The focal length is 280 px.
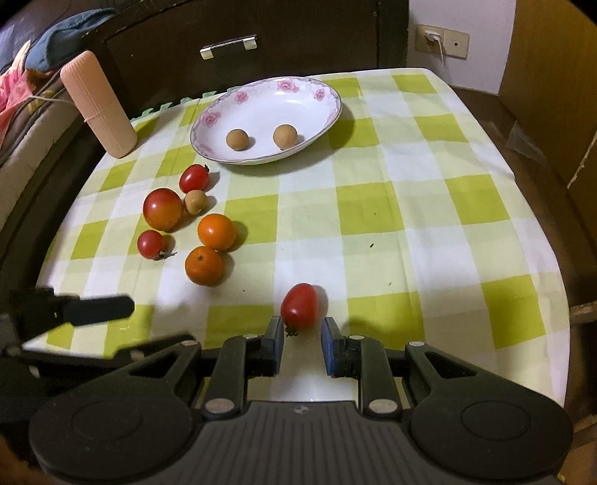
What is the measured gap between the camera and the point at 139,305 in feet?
0.745

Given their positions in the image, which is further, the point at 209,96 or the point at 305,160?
the point at 209,96

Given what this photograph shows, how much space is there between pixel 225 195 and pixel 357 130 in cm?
16.8

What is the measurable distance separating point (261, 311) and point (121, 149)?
1.153 ft

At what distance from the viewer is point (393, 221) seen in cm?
23.3

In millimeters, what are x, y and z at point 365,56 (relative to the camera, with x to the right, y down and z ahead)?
(100, -315, 340)

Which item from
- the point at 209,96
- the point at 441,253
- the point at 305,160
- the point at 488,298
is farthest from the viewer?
the point at 209,96

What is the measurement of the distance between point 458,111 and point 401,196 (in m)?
0.182

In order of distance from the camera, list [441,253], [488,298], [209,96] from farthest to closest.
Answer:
[209,96]
[441,253]
[488,298]

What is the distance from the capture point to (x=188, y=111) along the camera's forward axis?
383 mm

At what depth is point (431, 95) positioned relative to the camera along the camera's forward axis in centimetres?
31.0

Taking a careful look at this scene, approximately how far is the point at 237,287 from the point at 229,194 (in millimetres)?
108

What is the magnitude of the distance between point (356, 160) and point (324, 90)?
0.380ft

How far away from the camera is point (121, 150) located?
344 millimetres

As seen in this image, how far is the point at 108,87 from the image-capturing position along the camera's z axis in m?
0.265

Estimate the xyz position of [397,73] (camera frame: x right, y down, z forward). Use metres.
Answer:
(0.151, -0.288, 0.343)

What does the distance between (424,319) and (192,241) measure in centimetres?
21.7

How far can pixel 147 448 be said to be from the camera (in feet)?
0.124

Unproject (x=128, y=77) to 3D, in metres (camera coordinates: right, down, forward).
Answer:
(-0.318, -0.334, 0.356)

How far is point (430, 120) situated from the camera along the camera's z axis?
0.947ft

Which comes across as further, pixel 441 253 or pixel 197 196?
pixel 197 196

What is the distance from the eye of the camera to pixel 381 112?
309mm

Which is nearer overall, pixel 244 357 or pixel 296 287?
pixel 244 357
